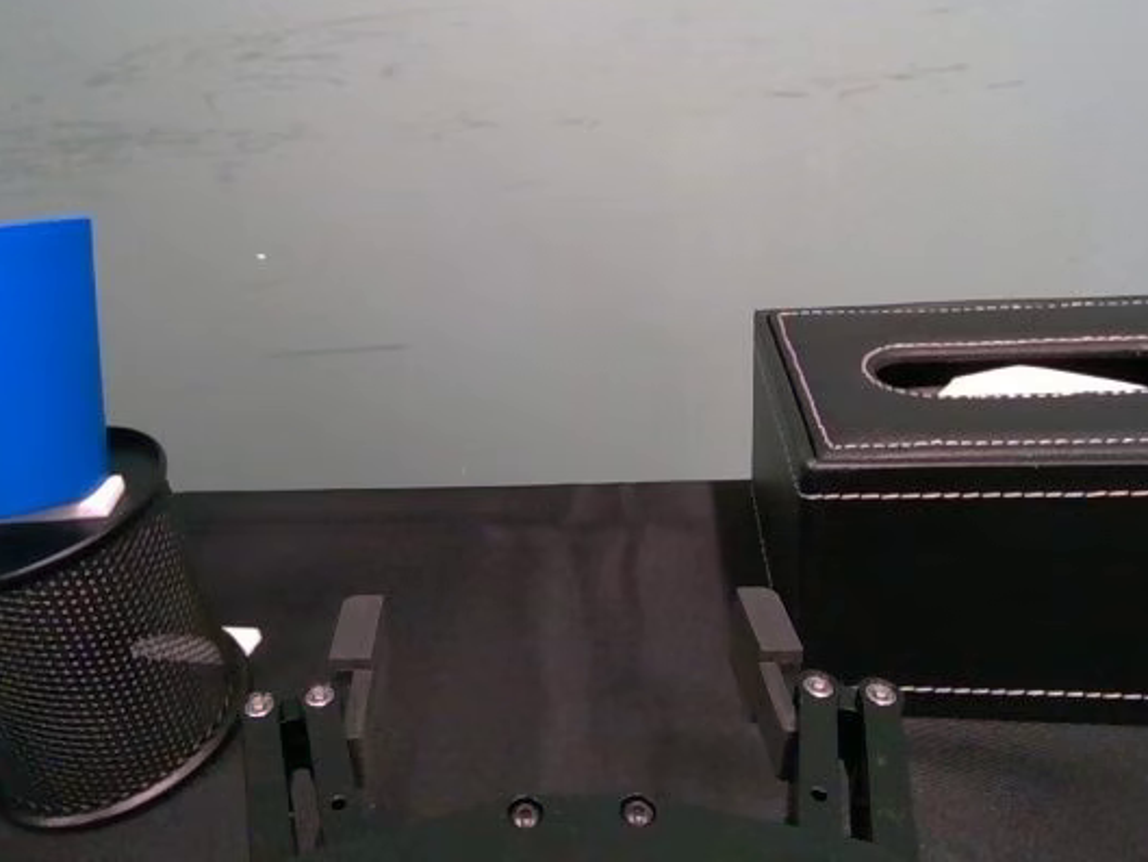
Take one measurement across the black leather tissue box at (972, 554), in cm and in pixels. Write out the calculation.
True span ~ 14.9 cm
Edge pixels: (972, 305), (972, 713)
Apparent span = 713 - 305 = 408 px
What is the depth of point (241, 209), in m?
0.701
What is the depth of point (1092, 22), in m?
0.588
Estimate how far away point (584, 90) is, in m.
0.636
